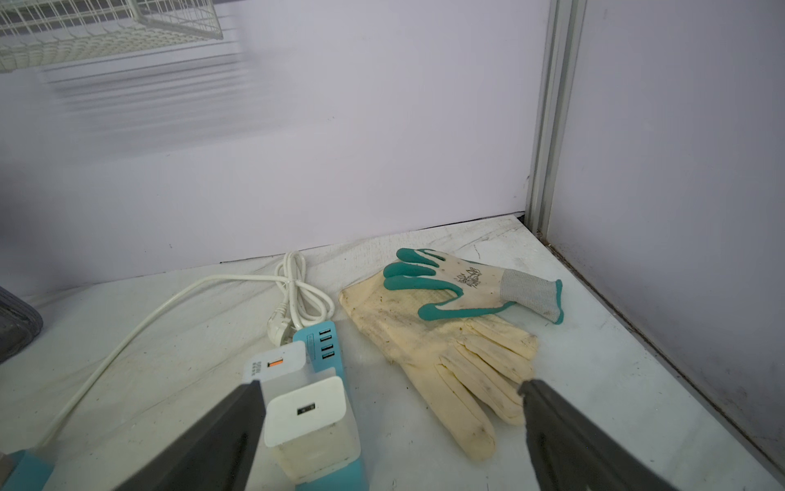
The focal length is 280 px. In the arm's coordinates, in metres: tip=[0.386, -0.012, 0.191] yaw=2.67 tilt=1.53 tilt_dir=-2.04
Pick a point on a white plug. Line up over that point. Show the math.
White plug: at (306, 411)
Going straight down, the gripper lands: below the picture
Error right in the picture ≈ -0.069 m
Error up in the picture ≈ 0.051 m
Picture right, in the arm's axes = (cos(yaw), sin(yaw)) = (cos(2.67), sin(2.67)) = (-0.891, 0.454)
Picture up, in the arm's axes = (-sin(yaw), cos(yaw)) = (-0.454, -0.891)
Move = error right × picture right + error up × picture up = -0.069 × (-0.891, 0.454) + 0.051 × (-0.454, -0.891) = (0.038, -0.077) m
Target = tip + move = (0.386, -0.012) + (0.038, -0.077) = (0.424, -0.089) m
Length of the move = √(0.038² + (-0.077)²) = 0.086 m
Lined up before the move (within 0.02 m)? 0.086 ≥ 0.02, so no
